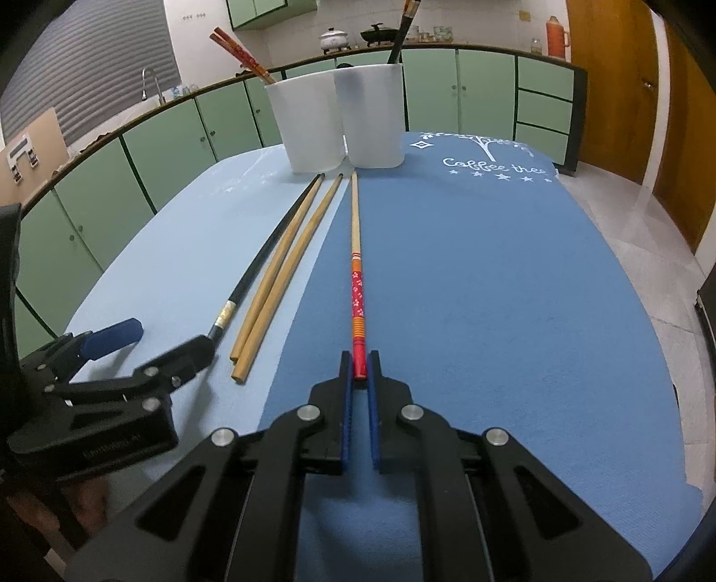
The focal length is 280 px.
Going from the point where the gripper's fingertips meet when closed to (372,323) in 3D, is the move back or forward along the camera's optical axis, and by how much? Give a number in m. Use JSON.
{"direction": "forward", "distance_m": 0.019}

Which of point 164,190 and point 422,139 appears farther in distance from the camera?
point 164,190

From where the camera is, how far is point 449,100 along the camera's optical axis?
1.362m

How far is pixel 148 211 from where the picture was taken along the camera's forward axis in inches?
43.09

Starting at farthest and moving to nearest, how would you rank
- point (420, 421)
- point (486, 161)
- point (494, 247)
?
point (486, 161), point (494, 247), point (420, 421)

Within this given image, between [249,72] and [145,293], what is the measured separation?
82.73 inches

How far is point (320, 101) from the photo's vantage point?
0.786ft

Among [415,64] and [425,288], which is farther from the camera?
[415,64]

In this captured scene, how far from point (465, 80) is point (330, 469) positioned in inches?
74.45

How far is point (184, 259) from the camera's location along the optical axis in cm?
22.7

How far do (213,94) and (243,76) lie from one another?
1.061 ft

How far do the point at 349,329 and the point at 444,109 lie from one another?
72.57 inches

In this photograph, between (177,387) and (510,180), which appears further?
(510,180)

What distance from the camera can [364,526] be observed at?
7.9 cm

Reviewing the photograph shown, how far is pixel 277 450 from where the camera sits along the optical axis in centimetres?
6.1

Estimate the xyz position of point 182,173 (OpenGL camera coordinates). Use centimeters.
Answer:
(-98.9, 66.6, -120.2)

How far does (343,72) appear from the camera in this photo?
0.208 meters

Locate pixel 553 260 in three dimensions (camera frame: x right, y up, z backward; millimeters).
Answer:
(139, 23, -160)

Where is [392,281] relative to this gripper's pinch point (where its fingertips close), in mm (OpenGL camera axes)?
(19, 43, -38)

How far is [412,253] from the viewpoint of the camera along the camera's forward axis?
0.183 m

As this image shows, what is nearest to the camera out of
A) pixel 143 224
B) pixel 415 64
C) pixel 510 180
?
pixel 510 180

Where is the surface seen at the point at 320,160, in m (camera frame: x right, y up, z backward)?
(-0.046, 0.157, -0.298)

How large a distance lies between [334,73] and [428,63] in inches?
64.27

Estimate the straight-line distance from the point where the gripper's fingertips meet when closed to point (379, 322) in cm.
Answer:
2.9

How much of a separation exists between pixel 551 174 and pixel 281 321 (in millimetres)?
341

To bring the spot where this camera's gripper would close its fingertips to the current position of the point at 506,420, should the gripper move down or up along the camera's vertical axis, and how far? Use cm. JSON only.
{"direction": "down", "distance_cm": 2.0}

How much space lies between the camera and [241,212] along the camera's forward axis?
0.880ft
